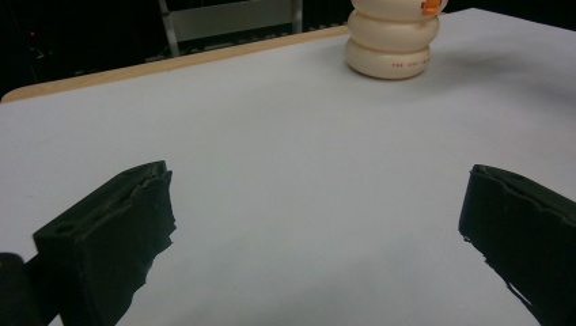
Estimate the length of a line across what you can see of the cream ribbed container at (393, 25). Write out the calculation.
Actual size ≈ 9.2 cm
Opposite edges: (349, 39), (434, 39)
Size in the image = 434 − 349 = 85 px
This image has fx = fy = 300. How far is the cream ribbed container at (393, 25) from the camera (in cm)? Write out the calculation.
Distance from the camera = focal length × actual size ÷ size in the image = 300 × 9.2 ÷ 85 = 32.5 cm
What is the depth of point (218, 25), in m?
1.660
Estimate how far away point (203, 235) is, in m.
0.186
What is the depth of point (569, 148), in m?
0.248
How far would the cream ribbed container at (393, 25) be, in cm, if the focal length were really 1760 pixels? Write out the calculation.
Distance from the camera = focal length × actual size ÷ size in the image = 1760 × 9.2 ÷ 85 = 190.5 cm
